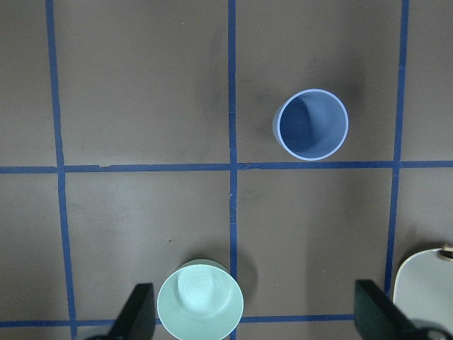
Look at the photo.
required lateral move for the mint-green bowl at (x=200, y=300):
left
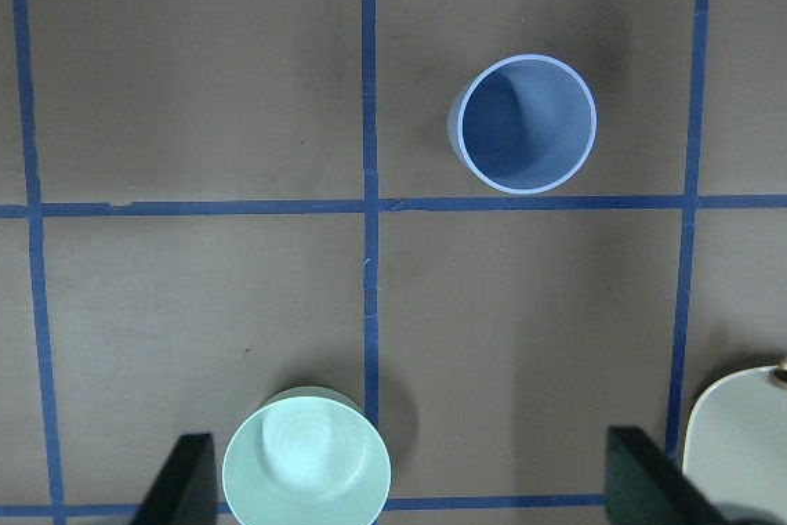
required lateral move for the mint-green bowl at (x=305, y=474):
left
